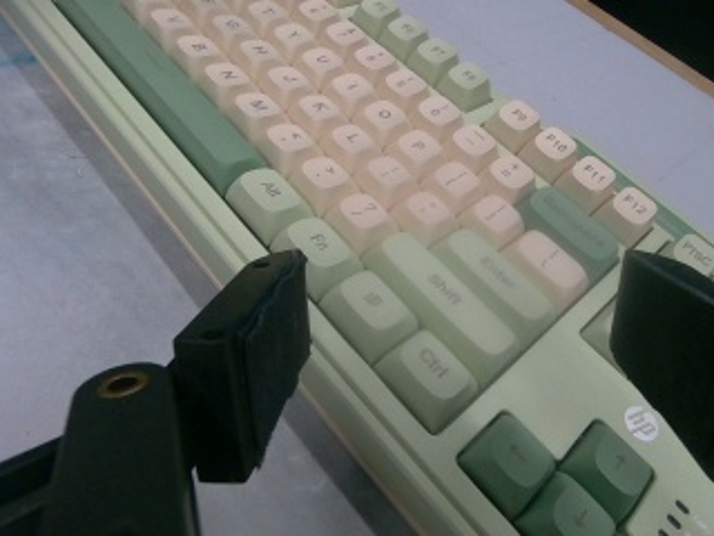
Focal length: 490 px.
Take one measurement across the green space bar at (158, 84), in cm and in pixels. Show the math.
Real span ≈ 1.7 cm
Endpoints: (140, 101), (177, 68)
Apparent span = √((177 - 140)² + (101 - 68)²) = 50 px
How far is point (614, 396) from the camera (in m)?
0.138
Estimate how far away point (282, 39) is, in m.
0.193
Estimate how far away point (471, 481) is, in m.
0.116
